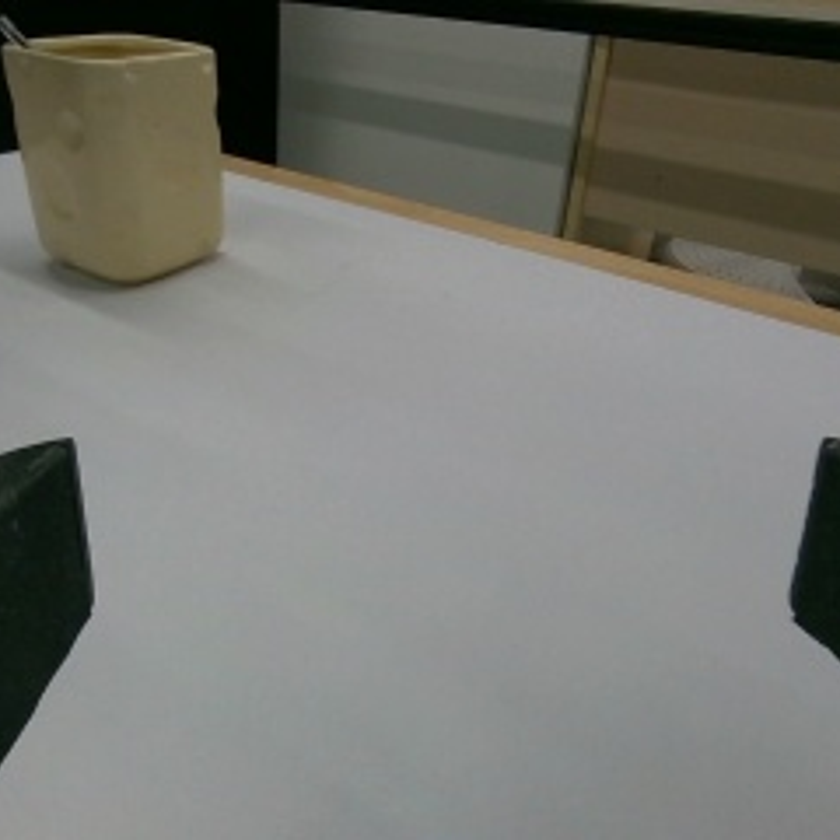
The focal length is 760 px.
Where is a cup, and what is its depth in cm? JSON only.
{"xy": [120, 155], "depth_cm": 35.6}
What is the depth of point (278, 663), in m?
0.195
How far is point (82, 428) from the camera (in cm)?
28.2
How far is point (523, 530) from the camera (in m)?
0.244
